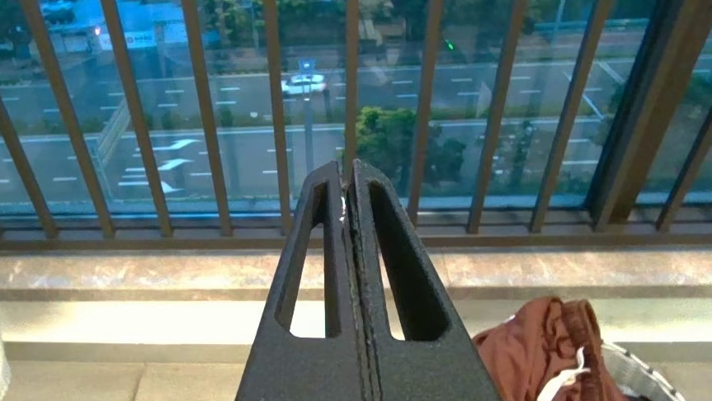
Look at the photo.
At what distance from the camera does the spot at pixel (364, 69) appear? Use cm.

92.3 centimeters.

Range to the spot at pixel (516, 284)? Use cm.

110.9 centimeters.

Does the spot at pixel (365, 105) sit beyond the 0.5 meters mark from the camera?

Yes.

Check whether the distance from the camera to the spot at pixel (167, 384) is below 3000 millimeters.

Yes.

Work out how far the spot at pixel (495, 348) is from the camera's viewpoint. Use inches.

31.1 inches.

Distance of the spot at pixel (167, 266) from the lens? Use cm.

109.3 centimeters.

